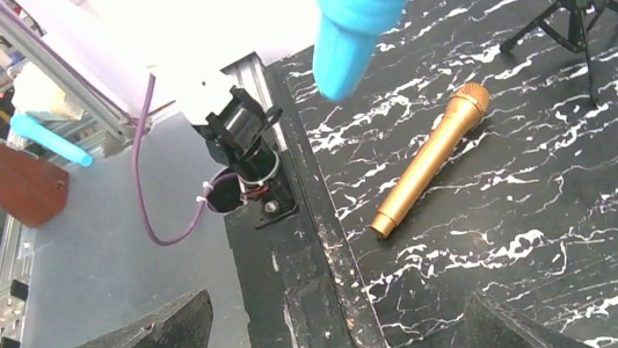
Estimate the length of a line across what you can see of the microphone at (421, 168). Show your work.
True size ~ 22.9 cm
Endpoints: (375, 230), (482, 87)
Apparent size = sqrt((482 - 375)**2 + (230 - 87)**2) = 179 px
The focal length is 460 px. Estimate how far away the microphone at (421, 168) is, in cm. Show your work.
Distance from the camera = focal length * true size / apparent size = 460 * 22.9 / 179 = 58.8 cm
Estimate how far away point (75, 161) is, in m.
0.888
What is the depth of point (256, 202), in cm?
66.7
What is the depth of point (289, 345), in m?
0.532
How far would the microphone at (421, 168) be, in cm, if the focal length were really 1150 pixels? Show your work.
Distance from the camera = focal length * true size / apparent size = 1150 * 22.9 / 179 = 147.1 cm
